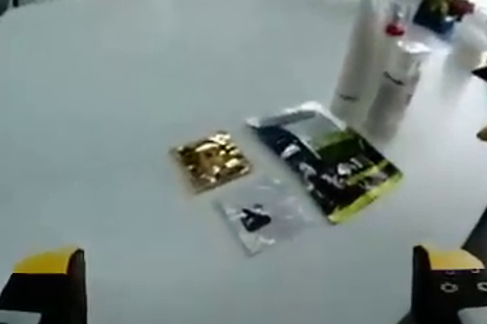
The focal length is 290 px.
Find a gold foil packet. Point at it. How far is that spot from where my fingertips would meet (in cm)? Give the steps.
Where the fingertips would meet: at (234, 238), depth ≈ 12.4 cm
Gold foil packet: at (213, 160), depth ≈ 29.6 cm
Forward = object depth - fingertip depth = 29.6 - 12.4 = 17.2 cm
Right of the fingertips ≈ -2.5 cm
Down from the fingertips ≈ -1.5 cm
Total distance = sqrt(forward^2 + right^2 + down^2) = sqrt(17.2^2 + (-2.5)^2 + (-1.5)^2) = 17.4 cm
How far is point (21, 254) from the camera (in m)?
0.18
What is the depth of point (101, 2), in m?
0.76
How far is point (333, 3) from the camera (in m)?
0.98
